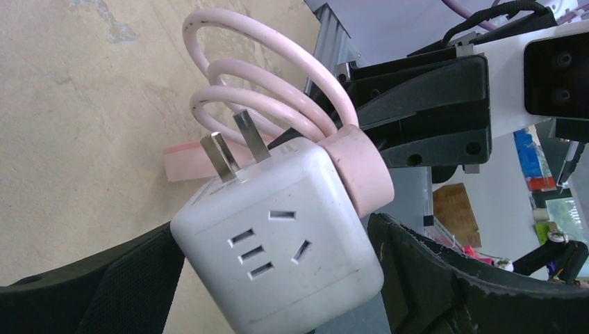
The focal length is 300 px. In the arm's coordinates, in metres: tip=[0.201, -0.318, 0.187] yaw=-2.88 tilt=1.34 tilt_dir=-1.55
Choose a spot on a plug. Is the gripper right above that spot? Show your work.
Plug: pixel (271, 236)
Spot straight below the gripper: (283, 218)
Gap right in the picture ≈ -0.040 m
Gap up in the picture ≈ -0.018 m
Picture right, in the arm's axes = (cos(yaw), sin(yaw)) = (cos(-2.88), sin(-2.88)) = (-0.966, -0.259)
Picture up, in the arm's axes = (-sin(yaw), cos(yaw)) = (0.259, -0.966)
Move = gap right × picture right + gap up × picture up = -0.040 × (-0.966, -0.259) + (-0.018) × (0.259, -0.966) = (0.034, 0.028) m
Target = tip + move = (0.201, -0.318) + (0.034, 0.028) = (0.235, -0.290) m
Distance to move = √(0.034² + 0.028²) = 0.044 m
Lined up (within 0.02 m)? 0.044 ≥ 0.02, so no
